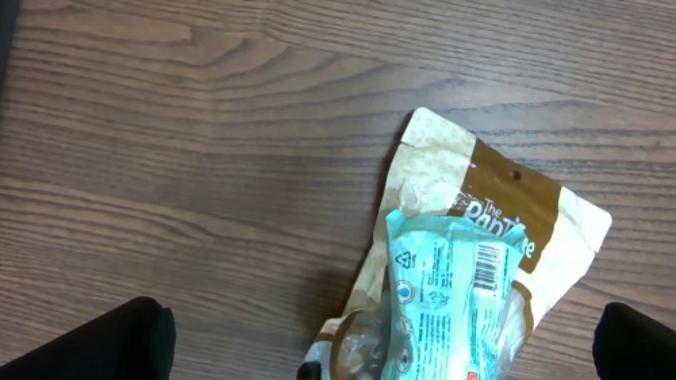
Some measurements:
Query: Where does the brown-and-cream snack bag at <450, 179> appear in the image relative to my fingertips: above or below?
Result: above
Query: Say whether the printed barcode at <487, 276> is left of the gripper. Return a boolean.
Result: false
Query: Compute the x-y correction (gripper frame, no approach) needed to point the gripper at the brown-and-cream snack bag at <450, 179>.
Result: right: 4cm; down: 5cm
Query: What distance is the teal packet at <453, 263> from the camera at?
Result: about 24cm
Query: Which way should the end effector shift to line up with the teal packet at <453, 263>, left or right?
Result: right
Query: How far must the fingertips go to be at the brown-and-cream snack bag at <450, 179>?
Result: about 17cm
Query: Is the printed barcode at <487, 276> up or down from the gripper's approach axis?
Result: down
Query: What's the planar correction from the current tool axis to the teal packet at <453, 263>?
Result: right: 4cm; down: 8cm
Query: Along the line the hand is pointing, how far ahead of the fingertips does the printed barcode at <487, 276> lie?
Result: about 12cm
